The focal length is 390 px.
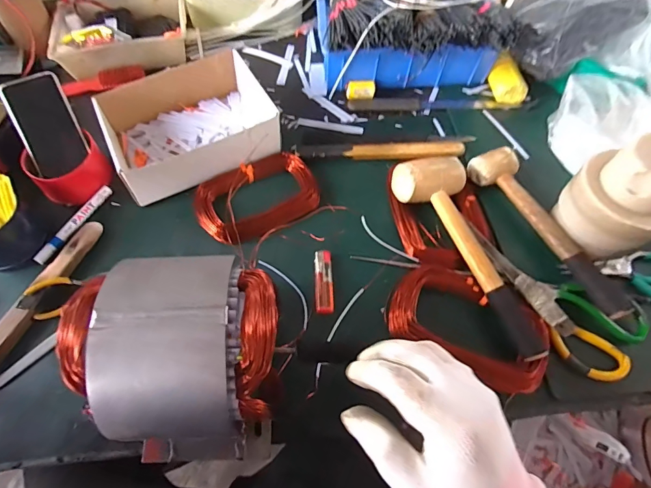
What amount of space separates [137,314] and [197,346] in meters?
0.054

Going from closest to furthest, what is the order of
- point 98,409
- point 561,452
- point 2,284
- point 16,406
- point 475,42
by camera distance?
point 98,409 < point 16,406 < point 2,284 < point 475,42 < point 561,452

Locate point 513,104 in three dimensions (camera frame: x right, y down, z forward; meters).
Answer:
(0.312, -0.235, 0.690)

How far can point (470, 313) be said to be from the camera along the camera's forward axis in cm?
52.8

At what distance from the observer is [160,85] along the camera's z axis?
0.589 metres

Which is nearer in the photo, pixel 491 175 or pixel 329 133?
pixel 491 175

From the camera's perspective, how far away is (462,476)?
23.0cm

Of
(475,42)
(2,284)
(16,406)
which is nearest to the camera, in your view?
(16,406)

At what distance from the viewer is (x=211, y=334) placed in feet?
0.895

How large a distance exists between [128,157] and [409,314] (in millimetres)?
491

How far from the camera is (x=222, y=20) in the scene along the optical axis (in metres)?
0.752

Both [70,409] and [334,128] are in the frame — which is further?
[334,128]

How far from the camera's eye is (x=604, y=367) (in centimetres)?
49.5

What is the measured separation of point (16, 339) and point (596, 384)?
70.5 centimetres

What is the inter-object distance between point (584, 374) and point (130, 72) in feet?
2.747

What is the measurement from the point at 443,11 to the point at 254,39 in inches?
14.06

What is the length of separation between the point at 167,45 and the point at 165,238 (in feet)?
1.221

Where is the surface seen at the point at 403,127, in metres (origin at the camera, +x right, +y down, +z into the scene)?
(0.127, -0.197, 0.668)

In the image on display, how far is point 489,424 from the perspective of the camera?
242 millimetres

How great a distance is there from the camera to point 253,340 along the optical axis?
28.8 centimetres

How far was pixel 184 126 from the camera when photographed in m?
0.625

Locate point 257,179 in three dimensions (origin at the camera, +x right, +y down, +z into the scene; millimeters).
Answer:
(-108, -101, 594)

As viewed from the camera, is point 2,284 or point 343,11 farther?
point 343,11
